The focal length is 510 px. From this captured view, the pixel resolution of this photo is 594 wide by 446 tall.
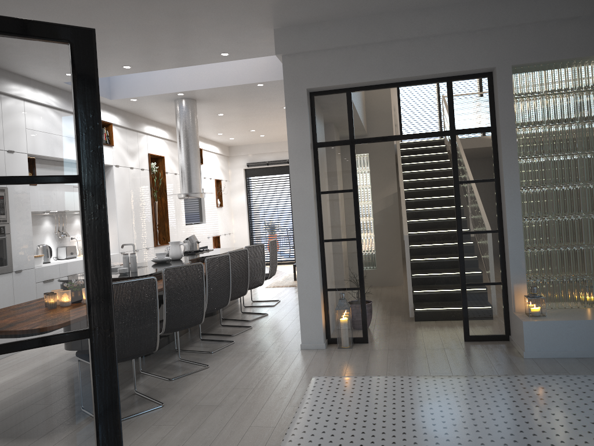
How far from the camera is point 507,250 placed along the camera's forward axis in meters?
5.04

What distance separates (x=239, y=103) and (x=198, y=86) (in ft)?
4.01

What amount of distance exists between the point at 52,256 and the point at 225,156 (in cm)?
1257

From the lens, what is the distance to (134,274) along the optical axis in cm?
545

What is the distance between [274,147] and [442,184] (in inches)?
235

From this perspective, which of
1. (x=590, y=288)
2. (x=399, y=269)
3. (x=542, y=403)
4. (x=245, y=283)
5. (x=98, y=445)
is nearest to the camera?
(x=98, y=445)

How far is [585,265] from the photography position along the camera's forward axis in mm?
4943

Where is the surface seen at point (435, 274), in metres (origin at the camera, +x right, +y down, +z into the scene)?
(1.83, 0.86, 6.79)

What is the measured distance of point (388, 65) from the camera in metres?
5.17

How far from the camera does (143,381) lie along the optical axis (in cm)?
464

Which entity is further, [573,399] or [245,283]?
[245,283]

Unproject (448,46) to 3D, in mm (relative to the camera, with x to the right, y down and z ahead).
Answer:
(1487, -1600, 5061)

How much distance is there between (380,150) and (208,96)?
3.16 metres

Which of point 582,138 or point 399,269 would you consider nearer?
point 582,138

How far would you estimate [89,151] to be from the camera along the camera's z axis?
5.49 feet

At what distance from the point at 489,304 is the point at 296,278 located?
573 cm

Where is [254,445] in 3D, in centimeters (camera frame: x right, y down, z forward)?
(-27, 147, 322)

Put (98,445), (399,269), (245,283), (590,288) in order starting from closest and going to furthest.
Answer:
1. (98,445)
2. (590,288)
3. (245,283)
4. (399,269)

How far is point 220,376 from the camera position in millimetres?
4659

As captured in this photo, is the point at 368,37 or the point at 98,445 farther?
the point at 368,37

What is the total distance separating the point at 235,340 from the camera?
5969mm

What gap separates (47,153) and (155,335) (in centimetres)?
267

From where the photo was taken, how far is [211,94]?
8054mm
